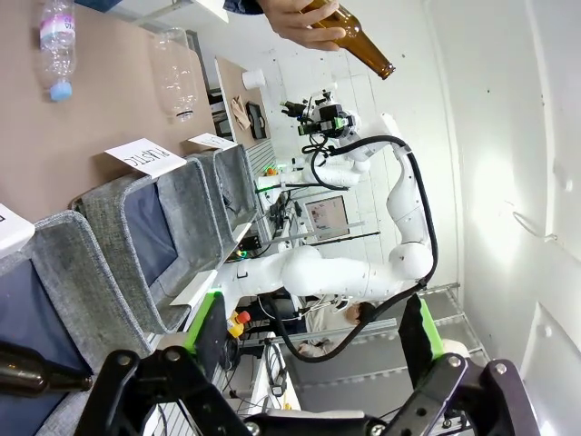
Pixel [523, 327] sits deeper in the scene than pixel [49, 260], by 1.89 m.
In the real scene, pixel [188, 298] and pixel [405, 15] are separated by 3.56 m, point to point.
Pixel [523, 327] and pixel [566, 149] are 1.58 m apart.
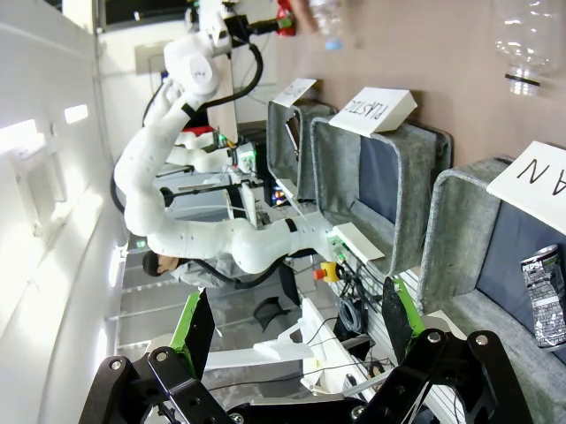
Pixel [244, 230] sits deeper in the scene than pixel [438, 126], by 0.50 m.
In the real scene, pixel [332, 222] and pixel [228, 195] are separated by 1.98 m, point to point.
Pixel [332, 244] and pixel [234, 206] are 1.59 m apart.
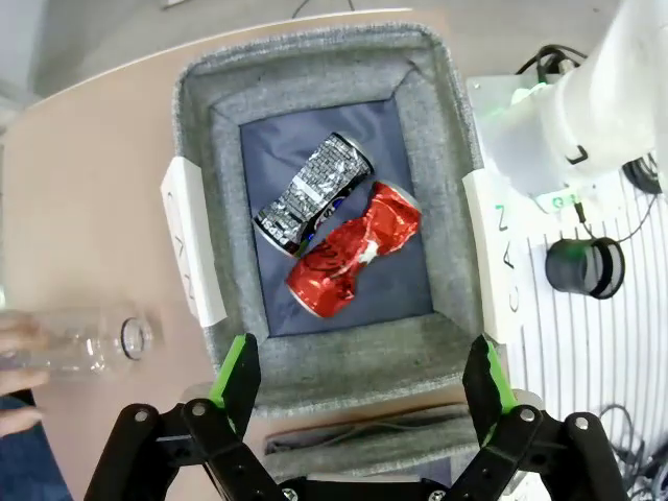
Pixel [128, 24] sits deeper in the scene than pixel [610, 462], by 1.17 m.
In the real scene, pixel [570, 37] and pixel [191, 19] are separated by 1.52 m, point to point.
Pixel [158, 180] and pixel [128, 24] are 1.44 m apart.
